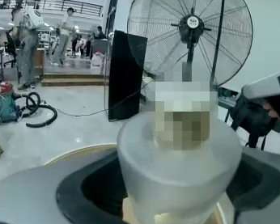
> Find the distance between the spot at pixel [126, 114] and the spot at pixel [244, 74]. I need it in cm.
Approximately 153.9 cm.
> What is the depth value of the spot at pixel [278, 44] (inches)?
Roughly 19.9 in from the viewpoint.
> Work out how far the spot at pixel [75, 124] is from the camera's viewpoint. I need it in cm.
Estimated at 154.0 cm.
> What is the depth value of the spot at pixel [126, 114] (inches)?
Approximately 67.9 in.
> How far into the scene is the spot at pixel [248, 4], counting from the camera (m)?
It's about 0.590 m away.
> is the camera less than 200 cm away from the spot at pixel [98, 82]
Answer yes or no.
no
